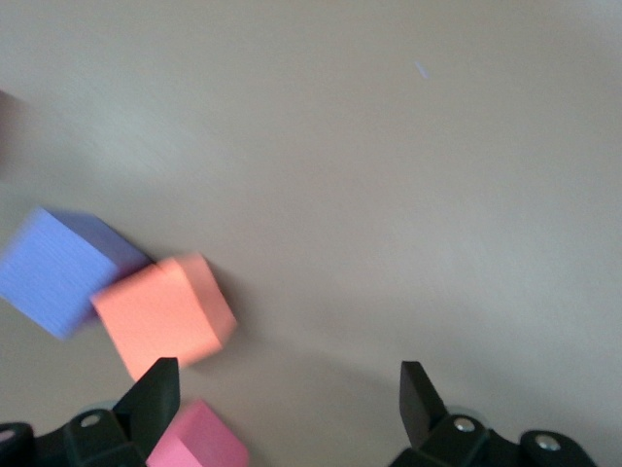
The side-to-side move that centers the gripper on the purple block at x=63, y=257 is 14.7cm to the left.
Right now, the orange foam cube is 11.0cm from the gripper tips.
Moving straight along its axis, the tool tip reaches the level of the purple block at x=63, y=257 after 7.4cm.
Judging by the wrist camera, the tool tip reaches alignment with the purple block at x=63, y=257 by moving up.
